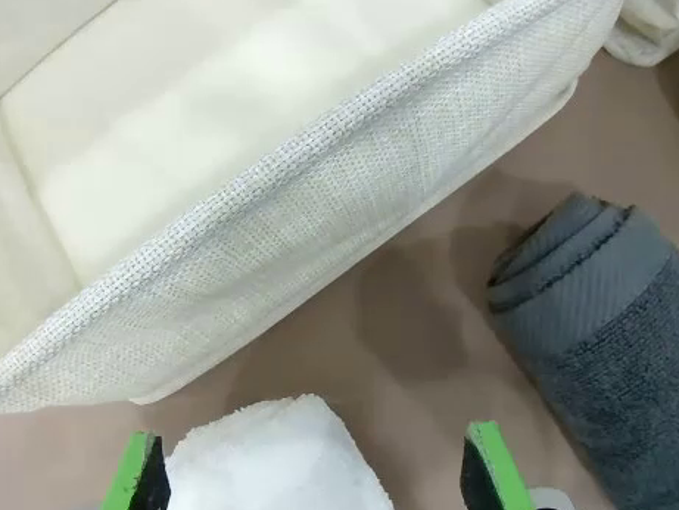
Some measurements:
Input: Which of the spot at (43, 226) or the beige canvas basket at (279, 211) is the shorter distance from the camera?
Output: the beige canvas basket at (279, 211)
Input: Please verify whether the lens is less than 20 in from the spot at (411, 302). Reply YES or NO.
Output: YES
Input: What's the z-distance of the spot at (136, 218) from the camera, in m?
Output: 0.253 m
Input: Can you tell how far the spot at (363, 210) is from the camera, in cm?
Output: 16.8 cm
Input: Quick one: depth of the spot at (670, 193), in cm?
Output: 24.0 cm
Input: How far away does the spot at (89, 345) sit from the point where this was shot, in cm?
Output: 12.5 cm
